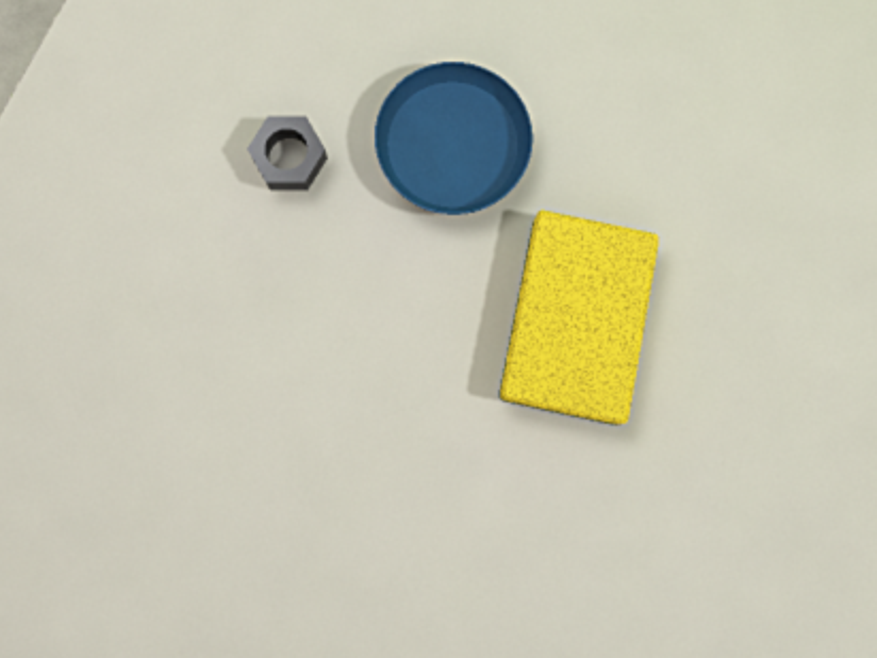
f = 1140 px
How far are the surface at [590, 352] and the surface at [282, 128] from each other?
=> 0.213 m
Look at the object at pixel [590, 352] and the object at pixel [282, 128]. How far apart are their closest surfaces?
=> 0.125 m
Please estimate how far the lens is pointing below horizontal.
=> 83°
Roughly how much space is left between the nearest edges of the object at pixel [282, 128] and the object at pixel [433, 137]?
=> 0.028 m
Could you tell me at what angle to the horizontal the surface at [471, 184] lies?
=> 0°
